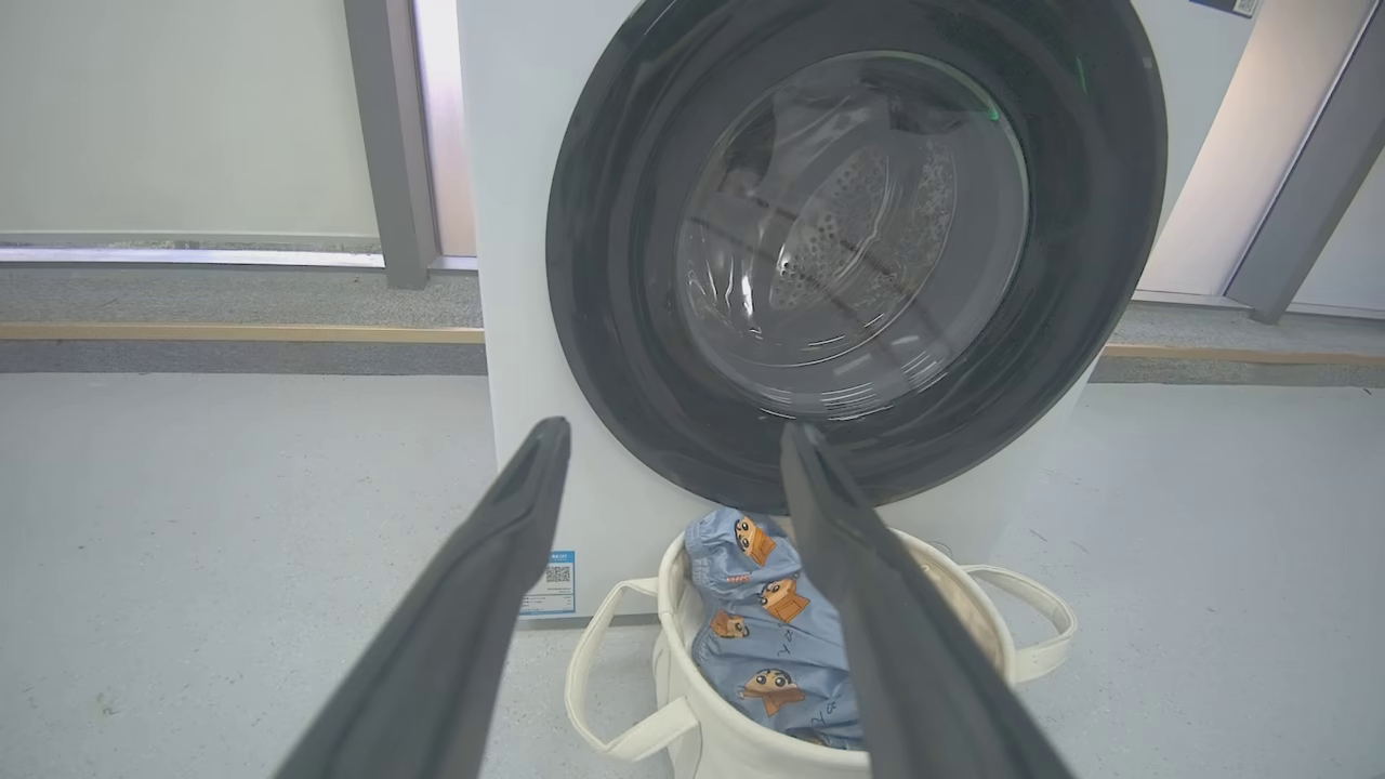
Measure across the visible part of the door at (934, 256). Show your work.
Real size ≈ 47.4 cm
Edge pixels: (546, 256), (1147, 256)
Size in pixels = 1147 - 546 = 601 px
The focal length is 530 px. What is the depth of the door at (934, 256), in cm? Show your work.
Distance = focal length × real size / size in pixels = 530 × 47.4 / 601 = 41.8 cm
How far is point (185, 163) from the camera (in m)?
1.106
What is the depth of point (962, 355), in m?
0.483
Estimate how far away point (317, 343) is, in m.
1.108
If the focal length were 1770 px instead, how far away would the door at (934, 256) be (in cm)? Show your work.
Distance = focal length × real size / size in pixels = 1770 × 47.4 / 601 = 139.6 cm
